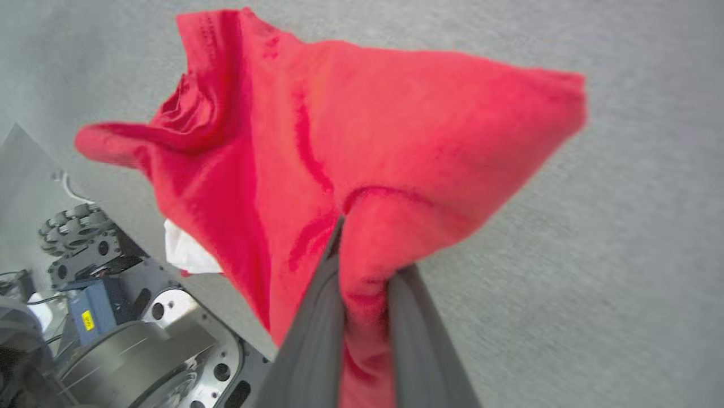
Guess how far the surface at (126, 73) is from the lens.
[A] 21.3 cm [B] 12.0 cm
[A] 21.3 cm
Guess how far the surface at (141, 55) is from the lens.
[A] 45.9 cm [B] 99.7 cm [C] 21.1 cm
[C] 21.1 cm
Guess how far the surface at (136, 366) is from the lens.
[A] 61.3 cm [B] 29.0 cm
[B] 29.0 cm
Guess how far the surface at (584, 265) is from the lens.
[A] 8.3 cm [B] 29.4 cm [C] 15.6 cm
[C] 15.6 cm
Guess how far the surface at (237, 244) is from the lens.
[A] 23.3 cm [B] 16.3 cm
[B] 16.3 cm
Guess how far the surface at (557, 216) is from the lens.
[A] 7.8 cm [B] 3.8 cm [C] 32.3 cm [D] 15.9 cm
[D] 15.9 cm
